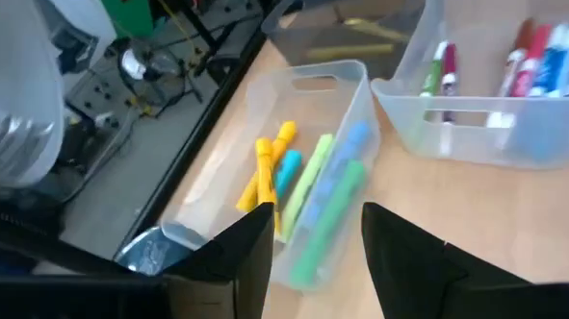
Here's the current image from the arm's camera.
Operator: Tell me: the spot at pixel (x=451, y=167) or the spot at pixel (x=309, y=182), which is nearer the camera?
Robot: For the spot at pixel (x=451, y=167) versus the spot at pixel (x=309, y=182), closer to the camera is the spot at pixel (x=451, y=167).
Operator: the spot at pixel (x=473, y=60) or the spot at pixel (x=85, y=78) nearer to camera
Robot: Out of the spot at pixel (x=473, y=60) and the spot at pixel (x=85, y=78), closest to the camera is the spot at pixel (x=473, y=60).
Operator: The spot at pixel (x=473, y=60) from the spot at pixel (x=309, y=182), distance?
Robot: Going straight from the spot at pixel (x=473, y=60) to the spot at pixel (x=309, y=182) covers 0.2 m.
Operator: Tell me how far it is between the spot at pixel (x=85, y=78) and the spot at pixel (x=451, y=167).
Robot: Measured in 3D, the distance from the spot at pixel (x=85, y=78) to the spot at pixel (x=451, y=167) is 4.1 m.
